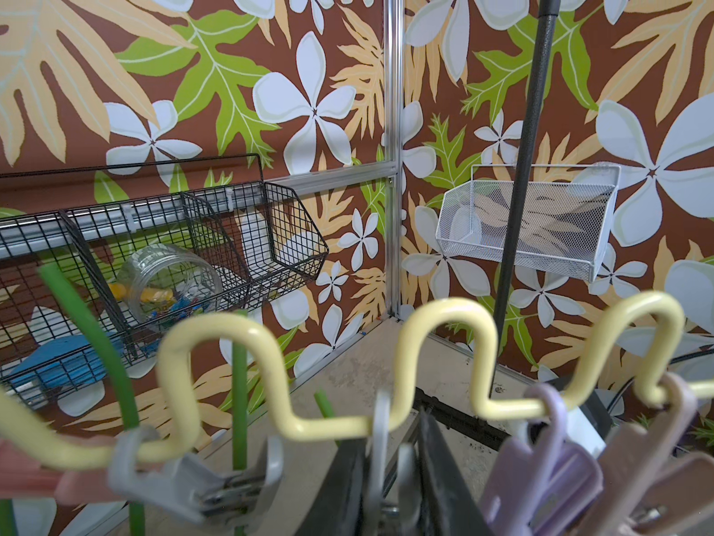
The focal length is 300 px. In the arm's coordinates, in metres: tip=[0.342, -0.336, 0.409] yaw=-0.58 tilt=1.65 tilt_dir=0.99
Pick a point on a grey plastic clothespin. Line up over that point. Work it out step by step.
Grey plastic clothespin: pixel (380, 431)
Going straight down, the gripper lands at: (395, 433)
Offset right in the picture ≈ -0.004 m
Offset up in the picture ≈ -0.010 m
Picture right, in the arm's axes = (cos(yaw), sin(yaw)) = (cos(-0.58), sin(-0.58)) = (0.836, -0.548)
Picture up, in the arm's axes = (-sin(yaw), cos(yaw)) = (0.548, 0.836)
Move = offset right × picture right + offset up × picture up = -0.004 × (0.836, -0.548) + (-0.010) × (0.548, 0.836) = (-0.009, -0.006) m
Goal = tip + move = (0.342, -0.336) + (-0.009, -0.006) = (0.333, -0.342) m
Distance to move = √((-0.009)² + (-0.006)²) = 0.011 m
Lined up to begin with (within 0.02 m)? 0.011 < 0.02, so yes
